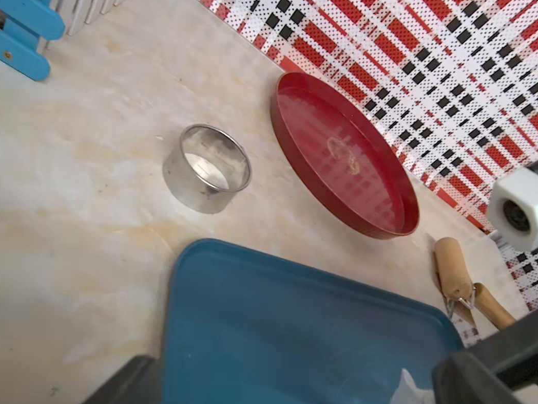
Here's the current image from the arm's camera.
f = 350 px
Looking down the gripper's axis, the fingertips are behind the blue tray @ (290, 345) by 125 mm.
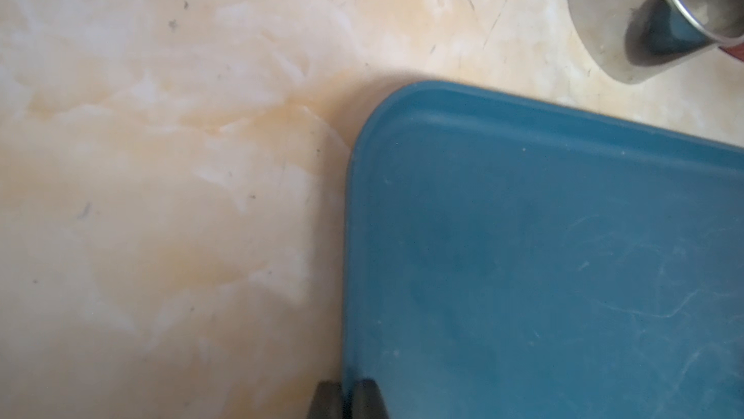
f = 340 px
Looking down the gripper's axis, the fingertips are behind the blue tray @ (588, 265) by 48 mm.
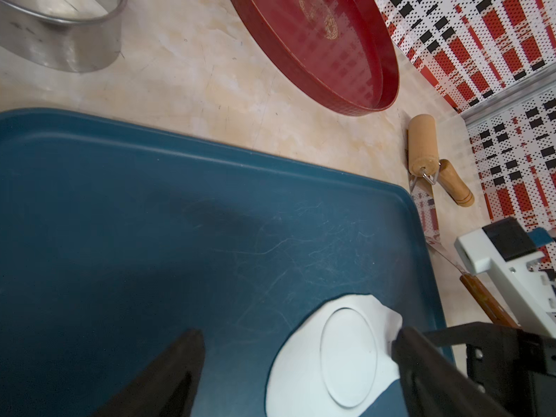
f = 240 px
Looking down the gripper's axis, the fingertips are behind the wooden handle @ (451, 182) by 306 mm.
